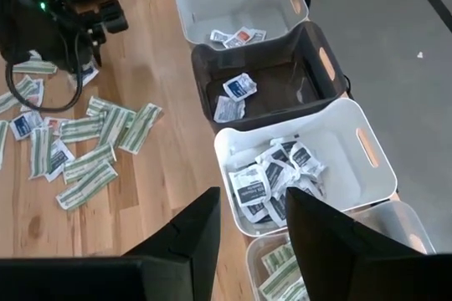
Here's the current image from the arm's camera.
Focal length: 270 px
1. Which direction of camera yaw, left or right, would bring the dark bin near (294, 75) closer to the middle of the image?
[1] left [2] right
[2] right
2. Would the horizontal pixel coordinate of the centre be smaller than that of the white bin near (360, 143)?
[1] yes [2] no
[1] yes
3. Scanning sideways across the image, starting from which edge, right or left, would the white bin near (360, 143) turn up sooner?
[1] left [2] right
[2] right
